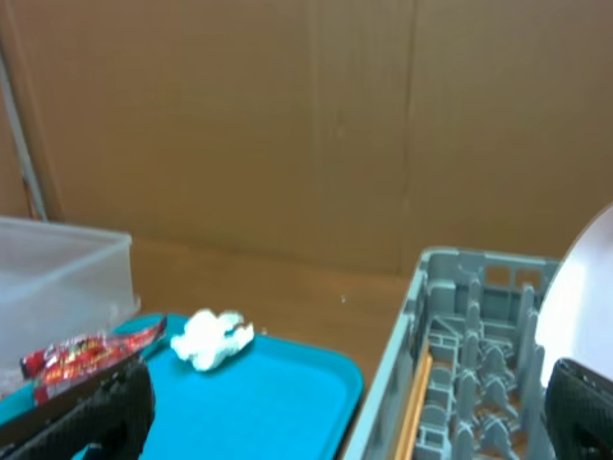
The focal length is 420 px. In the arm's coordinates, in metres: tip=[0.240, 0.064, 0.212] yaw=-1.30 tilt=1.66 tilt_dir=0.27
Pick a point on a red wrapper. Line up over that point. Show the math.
Red wrapper: pixel (60, 364)
Spot straight below the gripper: below the picture
Error right in the picture ≈ -0.264 m
Error up in the picture ≈ 0.236 m
Picture right, in the arm's axes = (cos(yaw), sin(yaw)) = (cos(-1.30), sin(-1.30)) = (0.267, -0.964)
Picture up, in the arm's axes = (-sin(yaw), cos(yaw)) = (0.964, 0.267)
Move = error right × picture right + error up × picture up = -0.264 × (0.267, -0.964) + 0.236 × (0.964, 0.267) = (0.157, 0.318) m
New position = tip + move = (0.240, 0.064) + (0.157, 0.318) = (0.397, 0.382) m
Length of the move = √(0.157² + 0.318²) = 0.355 m
Lined up before the move (within 0.02 m)? 0.355 ≥ 0.02, so no
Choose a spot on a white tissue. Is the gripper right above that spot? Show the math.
White tissue: pixel (204, 346)
Spot straight below the gripper: below the picture
Error right in the picture ≈ -0.146 m
Error up in the picture ≈ 0.282 m
Picture right, in the arm's axes = (cos(yaw), sin(yaw)) = (cos(-1.30), sin(-1.30)) = (0.267, -0.964)
Picture up, in the arm's axes = (-sin(yaw), cos(yaw)) = (0.964, 0.267)
Move = error right × picture right + error up × picture up = -0.146 × (0.267, -0.964) + 0.282 × (0.964, 0.267) = (0.233, 0.216) m
New position = tip + move = (0.240, 0.064) + (0.233, 0.216) = (0.473, 0.280) m
Length of the move = √(0.233² + 0.216²) = 0.318 m
Lined up (within 0.02 m)? 0.318 ≥ 0.02, so no
